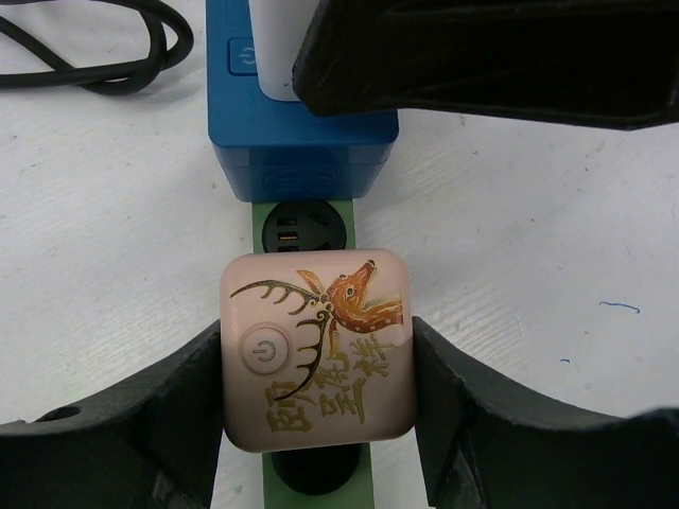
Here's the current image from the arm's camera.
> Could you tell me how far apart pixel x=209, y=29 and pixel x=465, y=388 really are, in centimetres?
12.6 cm.
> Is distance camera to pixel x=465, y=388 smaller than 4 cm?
Nope.
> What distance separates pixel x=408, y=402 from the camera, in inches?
4.7 in.
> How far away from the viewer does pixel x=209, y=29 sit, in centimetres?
12.7 cm.
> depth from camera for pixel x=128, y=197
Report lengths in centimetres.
20.5 cm.
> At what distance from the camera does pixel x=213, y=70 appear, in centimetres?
12.5 cm.
